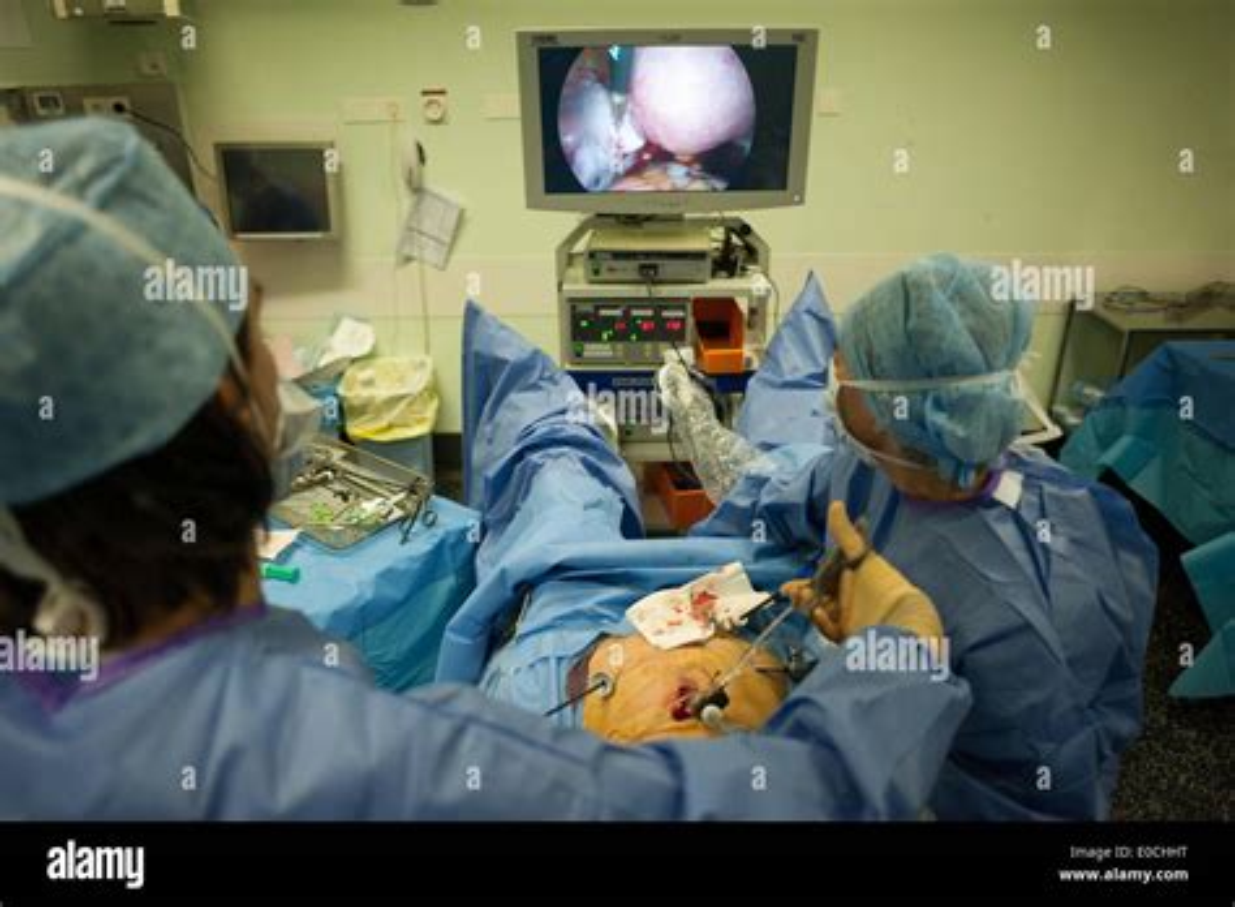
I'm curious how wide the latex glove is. 3.9 inches
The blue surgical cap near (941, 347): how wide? 9.3 inches
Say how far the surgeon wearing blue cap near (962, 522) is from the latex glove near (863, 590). 5.5 inches
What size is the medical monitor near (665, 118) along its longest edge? 19.6 inches
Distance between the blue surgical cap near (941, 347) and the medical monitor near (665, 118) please 35.5 inches
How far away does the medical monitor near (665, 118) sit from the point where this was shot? 70.7 inches
